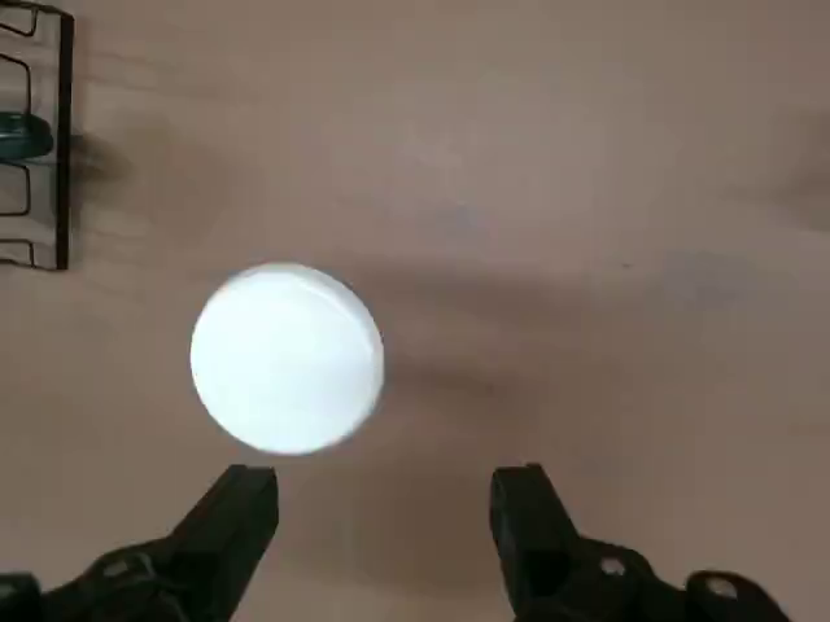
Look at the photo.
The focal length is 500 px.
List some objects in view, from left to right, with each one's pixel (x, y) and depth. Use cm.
black wire rack: [27, 140], 37.1 cm
white round lid: [287, 359], 43.8 cm

